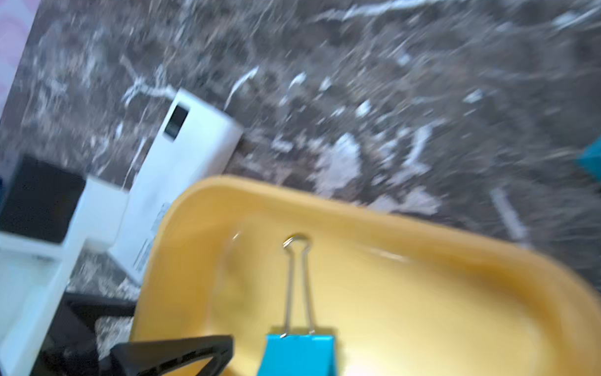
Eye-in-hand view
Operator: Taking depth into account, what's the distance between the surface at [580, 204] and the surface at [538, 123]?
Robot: 5.0 centimeters
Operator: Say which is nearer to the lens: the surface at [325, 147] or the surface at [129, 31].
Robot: The surface at [325, 147]
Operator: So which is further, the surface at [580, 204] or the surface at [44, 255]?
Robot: The surface at [580, 204]
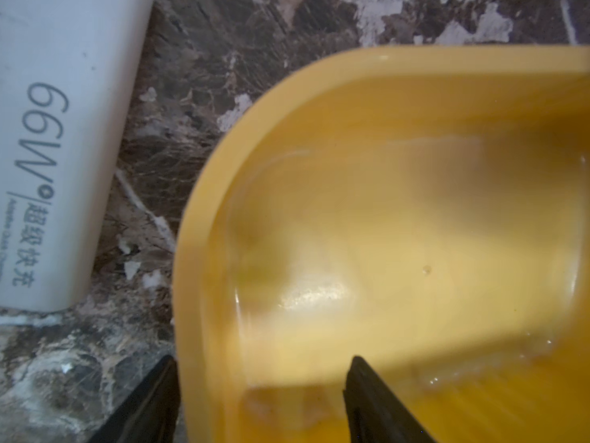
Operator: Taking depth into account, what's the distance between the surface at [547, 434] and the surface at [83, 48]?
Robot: 24.9 centimeters
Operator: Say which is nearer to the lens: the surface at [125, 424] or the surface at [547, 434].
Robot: The surface at [125, 424]
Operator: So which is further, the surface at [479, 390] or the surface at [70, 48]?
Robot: The surface at [479, 390]
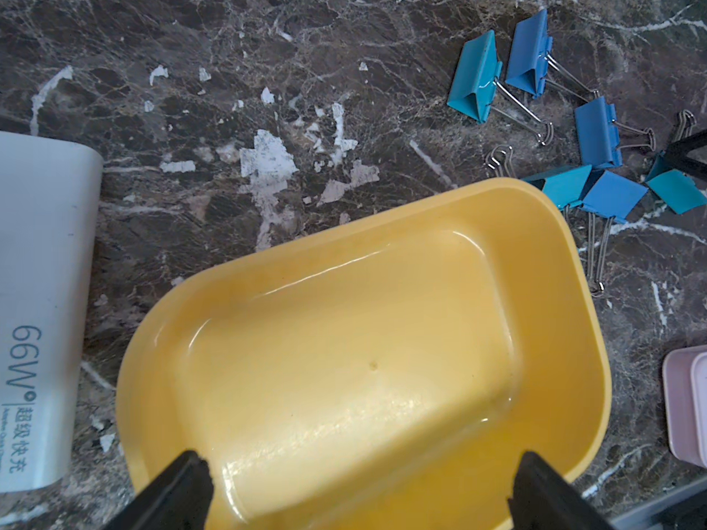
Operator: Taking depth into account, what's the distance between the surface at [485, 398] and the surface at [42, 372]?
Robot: 25.3 centimeters
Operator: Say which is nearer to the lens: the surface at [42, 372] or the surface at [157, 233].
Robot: The surface at [42, 372]
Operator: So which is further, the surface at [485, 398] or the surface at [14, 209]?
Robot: The surface at [485, 398]
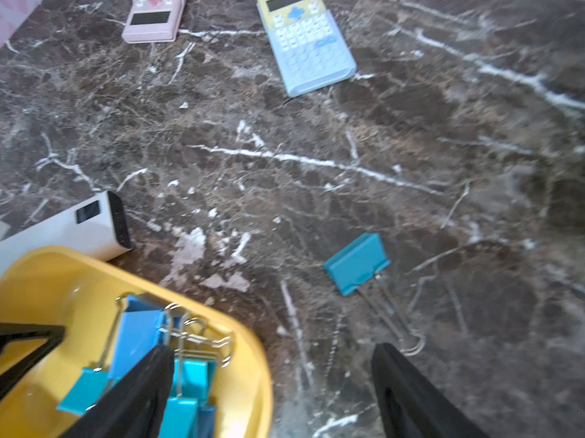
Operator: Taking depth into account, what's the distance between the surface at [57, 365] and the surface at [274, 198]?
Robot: 26.7 centimeters
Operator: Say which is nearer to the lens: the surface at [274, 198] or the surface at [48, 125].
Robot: The surface at [274, 198]
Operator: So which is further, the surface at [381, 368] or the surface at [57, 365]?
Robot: The surface at [57, 365]
